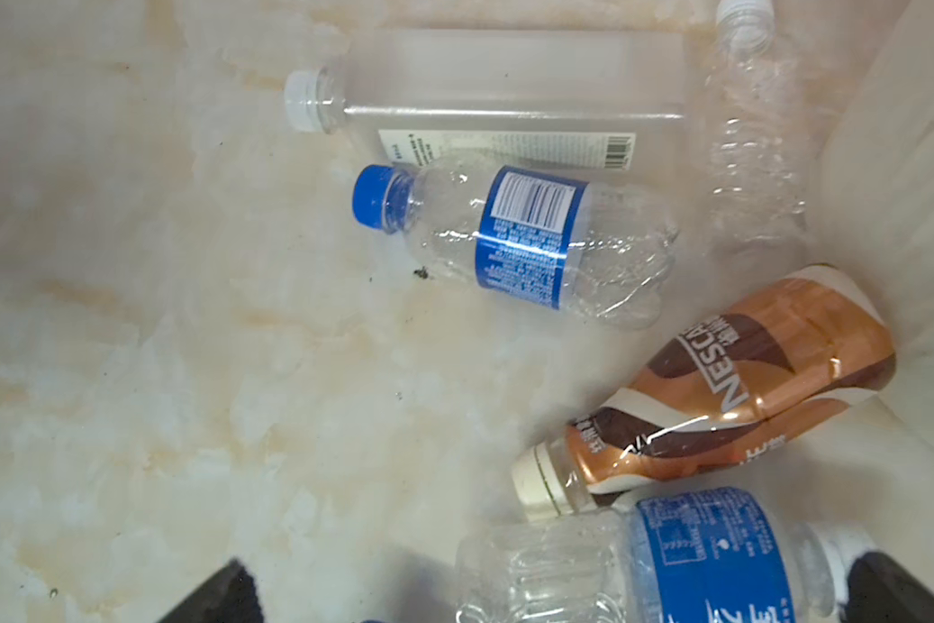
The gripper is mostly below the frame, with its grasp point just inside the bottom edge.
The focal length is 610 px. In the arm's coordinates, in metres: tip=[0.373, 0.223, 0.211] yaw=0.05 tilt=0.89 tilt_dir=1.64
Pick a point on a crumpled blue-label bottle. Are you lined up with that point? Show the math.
Crumpled blue-label bottle: at (646, 610)
Where the gripper would land if lowered straight down: (553, 559)
Offset right in the picture ~ 0.032 m
Offset up in the picture ~ -0.016 m
Picture right, in the arm's axes = (cos(yaw), sin(yaw)) = (cos(0.05), sin(0.05)) = (0.999, 0.050)
Picture up, in the arm's axes = (-sin(yaw), cos(yaw)) = (-0.050, 0.999)
Move = offset right * picture right + offset up * picture up = 0.032 * (0.999, 0.050) + (-0.016) * (-0.050, 0.999) = (0.033, -0.014) m
Target = tip + move = (0.373, 0.223) + (0.033, -0.014) = (0.406, 0.209) m
Distance to move = sqrt(0.033**2 + (-0.014)**2) = 0.036 m
Lined up (within 0.02 m)? 0.036 >= 0.02, so no
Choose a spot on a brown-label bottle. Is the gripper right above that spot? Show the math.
Brown-label bottle: at (731, 387)
Where the gripper would land if lowered straight down: (553, 559)
Offset right in the picture ~ 0.072 m
Offset up in the picture ~ 0.056 m
Picture right, in the arm's axes = (cos(yaw), sin(yaw)) = (cos(0.05), sin(0.05)) = (0.999, 0.050)
Picture up, in the arm's axes = (-sin(yaw), cos(yaw)) = (-0.050, 0.999)
Move = offset right * picture right + offset up * picture up = 0.072 * (0.999, 0.050) + 0.056 * (-0.050, 0.999) = (0.069, 0.060) m
Target = tip + move = (0.373, 0.223) + (0.069, 0.060) = (0.442, 0.283) m
Distance to move = sqrt(0.069**2 + 0.060**2) = 0.091 m
Lined up (within 0.02 m)? 0.091 >= 0.02, so no
